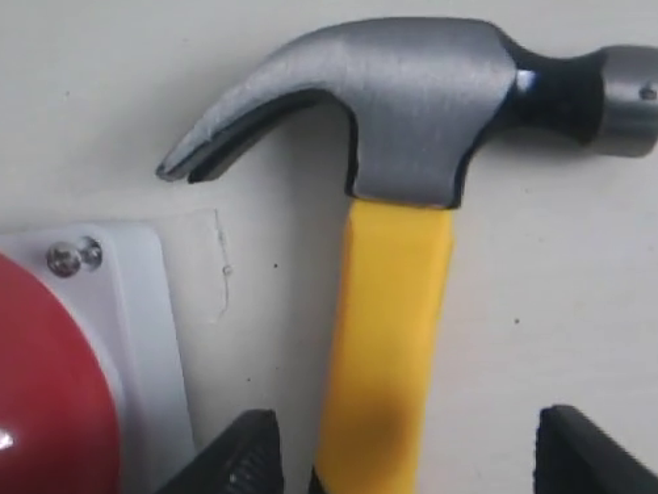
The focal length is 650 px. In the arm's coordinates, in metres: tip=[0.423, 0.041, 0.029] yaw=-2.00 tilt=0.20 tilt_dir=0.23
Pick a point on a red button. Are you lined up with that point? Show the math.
Red button: pixel (43, 421)
Where the gripper would land: (419, 417)
Gap right in the image ≈ -0.072 m
Gap up in the image ≈ 0.002 m
Image right, in the arm's axes = (cos(yaw), sin(yaw)) = (cos(-2.00), sin(-2.00)) = (-0.416, -0.909)
Image up, in the arm's axes = (-sin(yaw), cos(yaw)) = (0.909, -0.416)
Move = gap right · image right + gap up · image up = -0.072 · (-0.416, -0.909) + 0.002 · (0.909, -0.416) = (0.032, 0.065) m
Goal = tip + move = (0.423, 0.041) + (0.032, 0.065) = (0.455, 0.106) m
Distance to move = √(0.032² + 0.065²) = 0.072 m
Lined up (within 0.02 m)? 0.072 ≥ 0.02, so no
